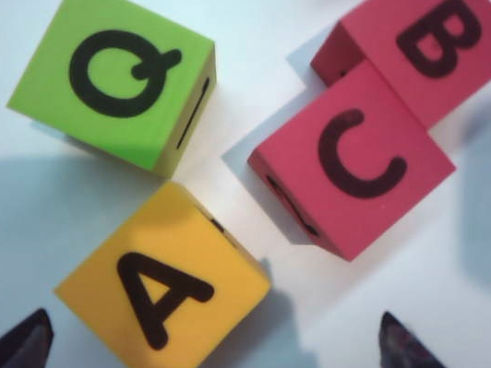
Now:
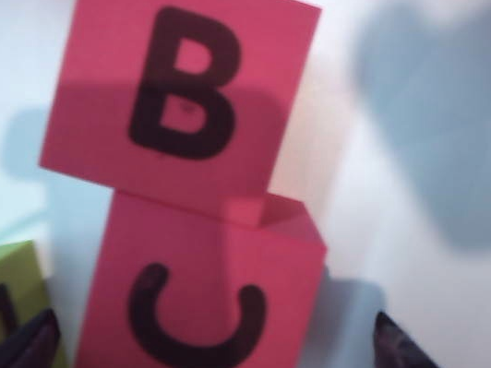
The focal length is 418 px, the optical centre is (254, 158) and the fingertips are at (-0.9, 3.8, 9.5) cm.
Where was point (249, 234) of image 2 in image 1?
[420, 131]
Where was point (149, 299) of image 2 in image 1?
[342, 128]
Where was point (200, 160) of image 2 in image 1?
[424, 76]
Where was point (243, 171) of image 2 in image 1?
[442, 96]
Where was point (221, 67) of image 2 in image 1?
[465, 39]
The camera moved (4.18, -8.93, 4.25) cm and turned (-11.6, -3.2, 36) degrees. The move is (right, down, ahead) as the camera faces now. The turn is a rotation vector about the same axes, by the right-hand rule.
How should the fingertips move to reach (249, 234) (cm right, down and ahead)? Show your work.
Match in image 1: (420, 131)
Lens distortion: small
Corrected for the turn = (420, 131) rotated by (11.6, 3.2, -36) degrees = (378, -62)
Shift in y = -62 - 234 = -296 px
Pixels from centre = -62 - 158 = -220 px
Depth = (focal length × move down - pixels from centre × move ahead) / shift = (418 × (-8.93) - (-220) × 4.25) / (-296) = (-3732.74 - (-935)) / (-296) = -2797.74 / (-296) = 9.5 cm
Right of the camera = (x - centre x) × depth / focal length = (249 - 254) × 9.5 / 418 = -0.1 cm
Down from the camera = (y - centre y) × depth / focal length = (234 - 158) × 9.5 / 418 = 1.7 cm
From the fingertips = (right, down, depth) - fingertips = (-0.1, 1.7, 9.5) - (-0.9, 3.8, 9.5) = (0.8, -2.1, 0.0) cm
If I closed now, would that point be between the fingertips? no
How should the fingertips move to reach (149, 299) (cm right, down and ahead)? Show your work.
Match in image 1: (342, 128)
Lens distortion: small
Corrected for the turn = (342, 128) rotated by (11.6, 3.2, -36) degrees = (307, -12)
Shift in y = -12 - 299 = -311 px
Pixels from centre = -12 - 158 = -170 px
Depth = (focal length × move down - pixels from centre × move ahead) / shift = (418 × (-8.93) - (-170) × 4.25) / (-311) = (-3732.74 - (-722.5)) / (-311) = -3010.24 / (-311) = 9.7 cm
Right of the camera = (x - centre x) × depth / focal length = (149 - 254) × 9.7 / 418 = -2.4 cm
Down from the camera = (y - centre y) × depth / focal length = (299 - 158) × 9.7 / 418 = 3.3 cm
From the fingertips = (right, down, depth) - fingertips = (-2.4, 3.3, 9.7) - (-0.9, 3.8, 9.5) = (-1.5, -0.5, 0.2) cm
If I closed now, would that point be between the fingertips? yes
